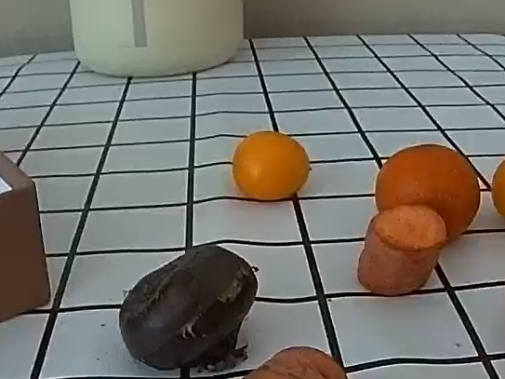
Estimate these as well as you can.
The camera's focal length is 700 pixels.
Q: How wide does the dark fruit seen at 182,313 measure? In cm, please. Answer in JSON.
A: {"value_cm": 4}
Q: Does the carrot stub seen at 404,236 fit in 1.2 cm of space side to side? Answer in JSON.
A: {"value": false}
Q: What distance separates the dark fruit seen at 182,313 from the camera? In cm, please. Answer in JSON.
A: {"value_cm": 19}
